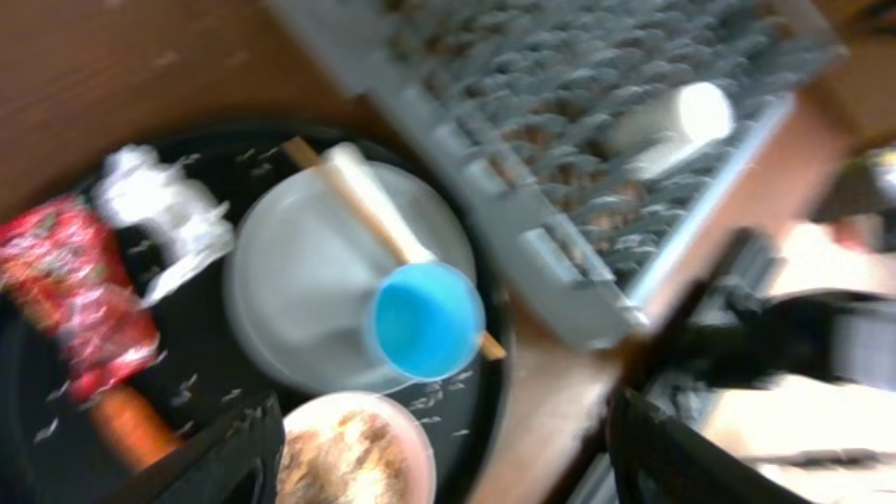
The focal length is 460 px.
[request] Hit the red wrapper sideways toward the nearest side edge of the frame. Which way is that, right or left?
[reply] left
[request] If this photo were rotated 180 degrees, would the white cup end up to the left or right of the red wrapper?
[reply] left
[request] To drag a selection box from the center of the white cup to the center of the red wrapper in top-origin pixel coordinates, would the y displacement be negative or positive?
[reply] positive
[request] Pushing a blind up over this picture from the bottom, which disappears first: the white cup or the red wrapper?
[reply] the red wrapper
